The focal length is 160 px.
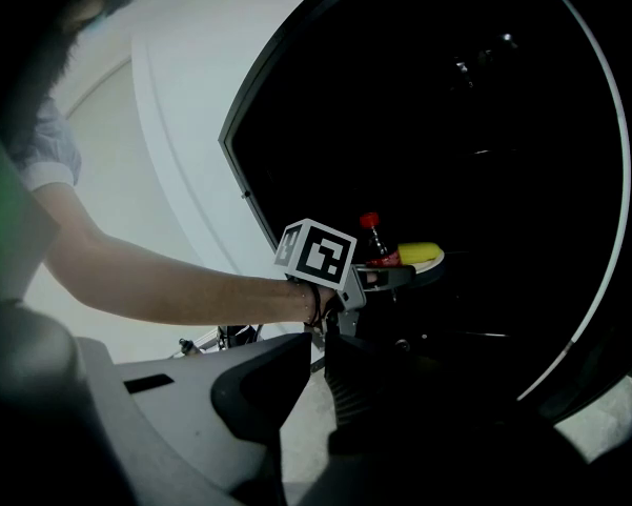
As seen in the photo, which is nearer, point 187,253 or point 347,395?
point 347,395

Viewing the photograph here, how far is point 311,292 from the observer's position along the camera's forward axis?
0.179 metres

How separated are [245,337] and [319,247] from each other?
2.518 ft

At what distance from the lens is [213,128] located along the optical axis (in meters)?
0.473

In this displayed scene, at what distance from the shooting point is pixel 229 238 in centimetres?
58.8

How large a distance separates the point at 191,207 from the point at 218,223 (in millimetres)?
127

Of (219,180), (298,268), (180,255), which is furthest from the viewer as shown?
(180,255)

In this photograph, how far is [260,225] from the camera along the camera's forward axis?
252 millimetres

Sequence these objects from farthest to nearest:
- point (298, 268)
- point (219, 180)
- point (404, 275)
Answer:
point (219, 180) → point (404, 275) → point (298, 268)

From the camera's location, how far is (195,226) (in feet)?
1.783

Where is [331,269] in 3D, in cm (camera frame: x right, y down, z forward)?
(1.7, 1.8, 16.7)

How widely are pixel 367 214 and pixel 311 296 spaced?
14.2cm

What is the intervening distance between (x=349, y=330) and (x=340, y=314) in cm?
2.9

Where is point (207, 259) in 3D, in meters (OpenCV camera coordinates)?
(-0.442, 0.023, 0.582)

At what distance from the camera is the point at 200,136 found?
1.535ft

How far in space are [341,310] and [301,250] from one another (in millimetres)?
87

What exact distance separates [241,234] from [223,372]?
618 mm

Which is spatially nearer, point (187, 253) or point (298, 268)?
point (298, 268)

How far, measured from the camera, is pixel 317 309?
0.178 metres

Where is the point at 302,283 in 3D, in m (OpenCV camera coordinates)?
(-0.016, 0.035, 0.181)

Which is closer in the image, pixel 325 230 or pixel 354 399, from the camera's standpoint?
pixel 354 399

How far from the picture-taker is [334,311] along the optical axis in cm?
18.4

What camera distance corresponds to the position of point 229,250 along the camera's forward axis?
23.54 inches
